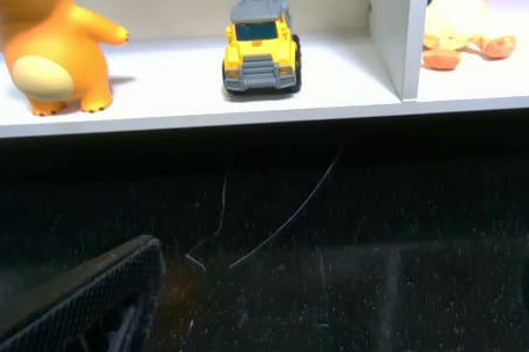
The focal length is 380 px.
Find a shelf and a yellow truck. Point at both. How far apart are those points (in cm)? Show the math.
Shelf: pixel (302, 92), depth: about 32.1 cm
Yellow truck: pixel (264, 44), depth: about 28.8 cm
Offset in the image plane: about 4.2 cm
Depth offset = 32.1 - 28.8 = 3.3 cm
Total distance = sqrt(offset in the image plane^2 + depth offset^2) = sqrt(4.2^2 + 3.3^2) = 5.3 cm
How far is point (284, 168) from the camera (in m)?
0.392
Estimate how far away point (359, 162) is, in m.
0.396
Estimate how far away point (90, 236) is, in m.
0.319
